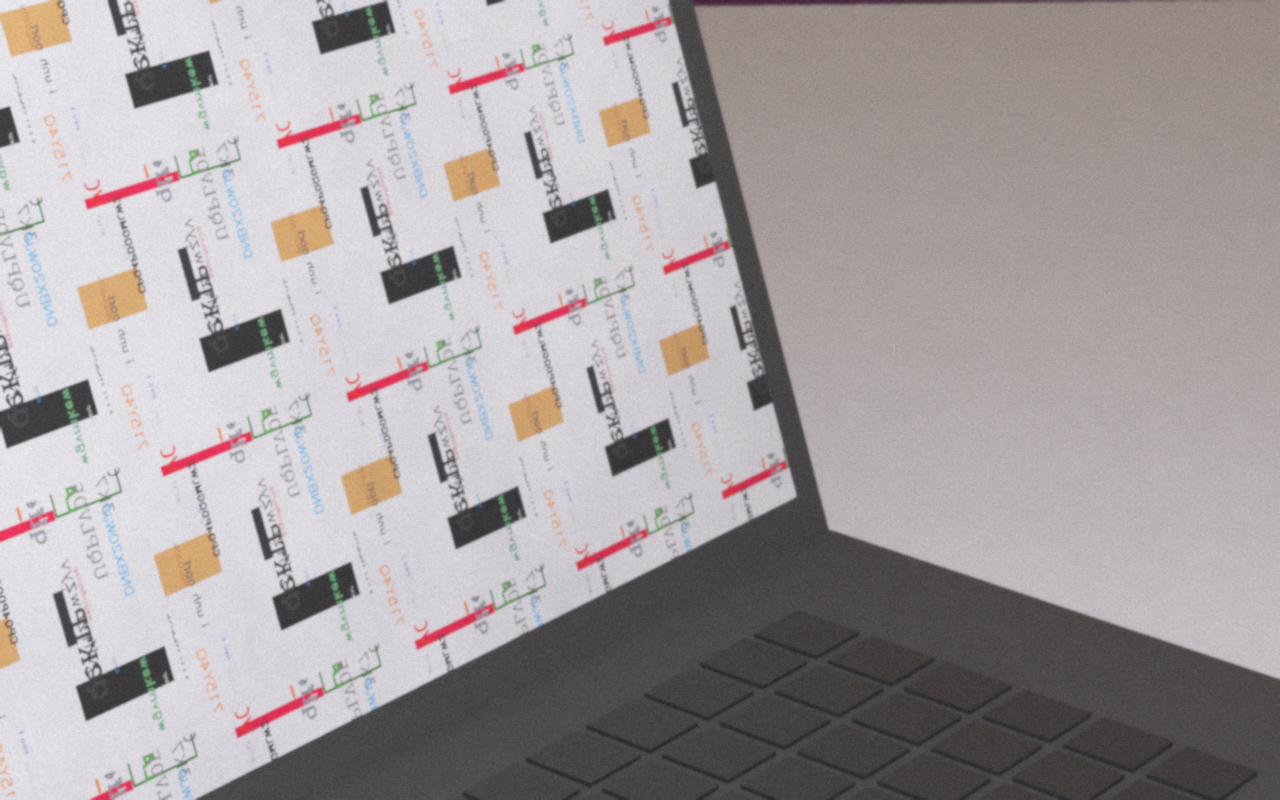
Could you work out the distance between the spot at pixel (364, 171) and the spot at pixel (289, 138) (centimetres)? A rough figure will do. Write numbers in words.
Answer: two centimetres
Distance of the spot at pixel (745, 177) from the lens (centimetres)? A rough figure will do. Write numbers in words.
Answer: one hundred eight centimetres
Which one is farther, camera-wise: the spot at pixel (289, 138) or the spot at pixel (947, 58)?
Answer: the spot at pixel (947, 58)
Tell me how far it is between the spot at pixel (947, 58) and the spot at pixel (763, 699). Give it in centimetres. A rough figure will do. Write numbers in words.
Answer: fifty-three centimetres
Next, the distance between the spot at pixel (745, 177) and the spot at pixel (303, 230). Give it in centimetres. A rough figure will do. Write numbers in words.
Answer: forty centimetres
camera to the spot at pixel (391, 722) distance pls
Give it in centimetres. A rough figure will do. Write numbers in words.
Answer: seventy centimetres
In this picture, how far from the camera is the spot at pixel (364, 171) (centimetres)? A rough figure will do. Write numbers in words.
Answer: seventy-one centimetres
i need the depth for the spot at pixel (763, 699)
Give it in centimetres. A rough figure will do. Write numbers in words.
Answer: seventy-two centimetres
